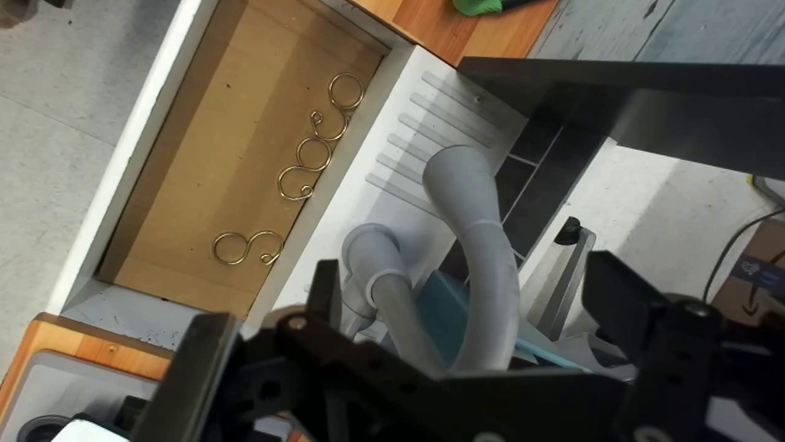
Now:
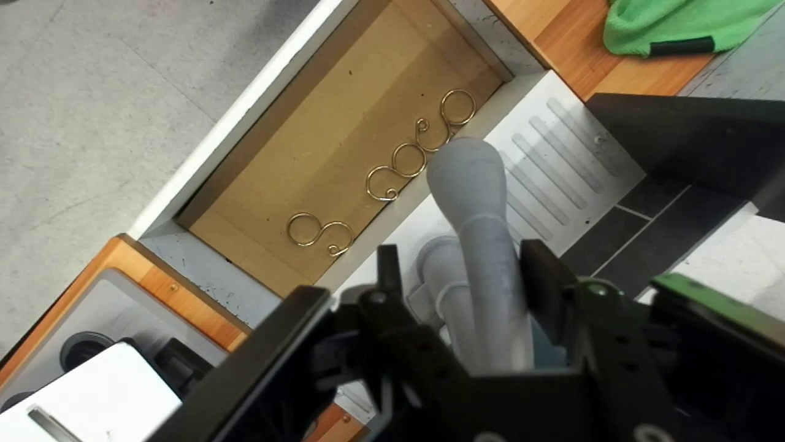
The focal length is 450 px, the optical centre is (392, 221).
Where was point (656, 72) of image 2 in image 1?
[514, 23]
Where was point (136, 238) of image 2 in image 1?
[57, 313]
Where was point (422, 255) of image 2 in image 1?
[346, 248]
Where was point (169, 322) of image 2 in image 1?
[119, 382]
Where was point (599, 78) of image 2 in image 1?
[463, 41]
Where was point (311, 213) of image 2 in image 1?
[233, 231]
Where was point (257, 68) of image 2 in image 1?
[143, 81]
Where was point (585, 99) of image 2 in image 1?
[455, 65]
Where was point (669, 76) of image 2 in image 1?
[526, 23]
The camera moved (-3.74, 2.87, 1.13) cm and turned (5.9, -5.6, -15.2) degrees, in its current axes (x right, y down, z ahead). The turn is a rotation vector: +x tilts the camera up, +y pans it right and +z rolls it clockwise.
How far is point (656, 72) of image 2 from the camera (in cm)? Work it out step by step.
Match in image 1: (514, 23)
Lens distortion: small
Corrected for the turn = (514, 23) rotated by (-5.9, 5.6, 15.2) degrees = (599, 114)
Disparity in x = 599 − 656 = -57 px
Pixels from centre = 599 − 392 = 207 px
Depth = (focal length × move right − pixels from centre × move ahead) / disparity = (450 × (-3.74) − 207 × 1.13) / (-57) = (-1683 − 233.91) / (-57) = -1916.91 / (-57) = 33.6 cm
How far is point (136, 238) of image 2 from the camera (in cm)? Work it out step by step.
Match in image 1: (57, 313)
Lens distortion: small
Corrected for the turn = (57, 313) rotated by (-5.9, 5.6, 15.2) degrees = (99, 272)
Disparity in x = 99 − 136 = -37 px
Pixels from centre = 99 − 392 = -293 px
Depth = (focal length × move right − pixels from centre × move ahead) / disparity = (450 × (-3.74) − (-293) × 1.13) / (-37) = (-1683 − (-331.09)) / (-37) = -1351.91 / (-37) = 36.5 cm
